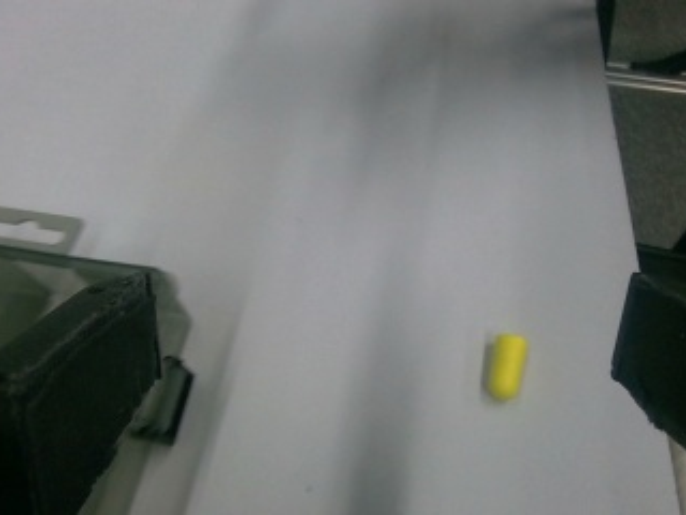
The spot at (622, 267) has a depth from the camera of 21.3 centimeters.
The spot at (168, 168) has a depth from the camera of 23.8 centimeters.
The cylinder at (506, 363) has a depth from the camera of 18.0 centimeters.
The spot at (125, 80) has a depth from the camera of 26.9 centimeters.
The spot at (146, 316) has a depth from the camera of 8.2 centimeters.
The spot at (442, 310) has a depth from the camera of 20.2 centimeters.
